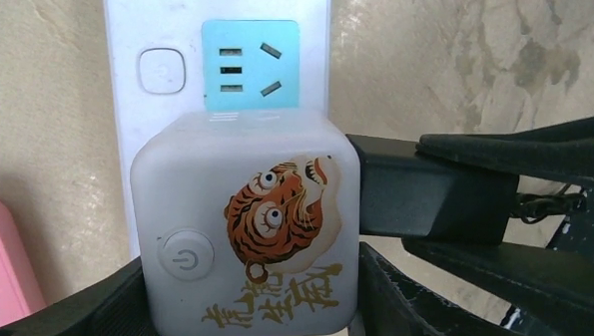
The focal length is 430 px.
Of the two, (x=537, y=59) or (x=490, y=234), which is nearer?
(x=490, y=234)

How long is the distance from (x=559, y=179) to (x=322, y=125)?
61mm

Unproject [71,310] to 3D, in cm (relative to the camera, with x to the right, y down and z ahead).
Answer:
(-4.7, 3.0, 8.7)

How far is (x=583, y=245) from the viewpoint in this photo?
285mm

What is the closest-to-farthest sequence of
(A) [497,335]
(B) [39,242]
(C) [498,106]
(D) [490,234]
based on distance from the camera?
(A) [497,335]
(D) [490,234]
(B) [39,242]
(C) [498,106]

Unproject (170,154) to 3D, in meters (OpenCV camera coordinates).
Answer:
(-0.030, -0.003, 0.099)

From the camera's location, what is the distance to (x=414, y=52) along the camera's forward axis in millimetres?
213

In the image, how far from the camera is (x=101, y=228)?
0.185 metres

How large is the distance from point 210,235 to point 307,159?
0.098 ft

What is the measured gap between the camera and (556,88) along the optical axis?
24.7 centimetres

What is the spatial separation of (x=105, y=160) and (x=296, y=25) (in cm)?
9.7

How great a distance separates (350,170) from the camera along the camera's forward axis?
103 millimetres

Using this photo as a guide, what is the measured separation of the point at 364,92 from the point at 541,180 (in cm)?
13.4

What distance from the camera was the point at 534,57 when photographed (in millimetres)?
236

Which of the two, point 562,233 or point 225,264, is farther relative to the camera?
point 562,233

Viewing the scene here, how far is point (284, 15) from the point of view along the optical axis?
147mm

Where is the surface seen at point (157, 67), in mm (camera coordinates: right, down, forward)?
(-48, -34, 145)

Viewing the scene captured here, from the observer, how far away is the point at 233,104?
0.499 ft

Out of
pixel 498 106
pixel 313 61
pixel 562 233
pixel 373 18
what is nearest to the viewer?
pixel 313 61

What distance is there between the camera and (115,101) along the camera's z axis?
149mm

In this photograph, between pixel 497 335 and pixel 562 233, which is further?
pixel 562 233

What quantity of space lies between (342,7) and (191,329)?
0.495 ft
